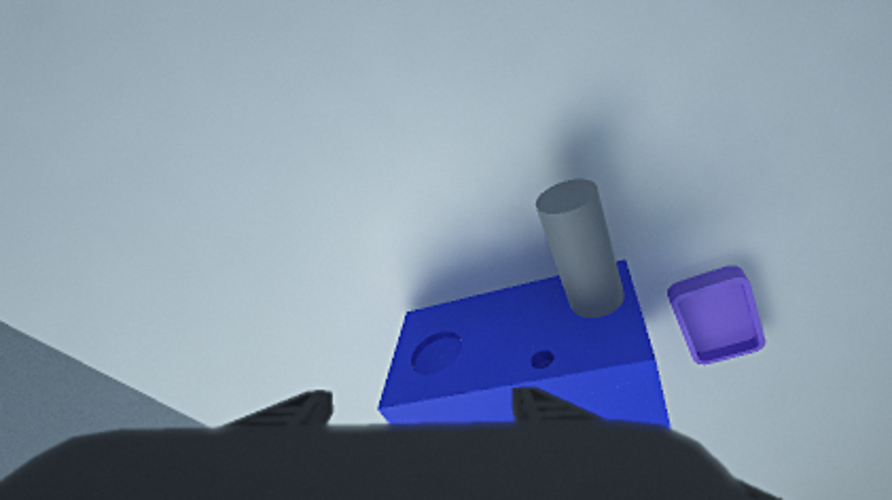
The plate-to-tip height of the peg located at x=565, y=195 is 6.8 cm.
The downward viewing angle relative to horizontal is 54°.
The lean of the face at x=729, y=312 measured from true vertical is 90°.
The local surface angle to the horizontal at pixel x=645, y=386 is 0°.
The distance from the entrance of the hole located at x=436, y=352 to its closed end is 0.5 cm.
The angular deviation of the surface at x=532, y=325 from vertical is 0°.
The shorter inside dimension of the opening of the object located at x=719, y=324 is 3.7 cm.
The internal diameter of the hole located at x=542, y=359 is 1.2 cm.
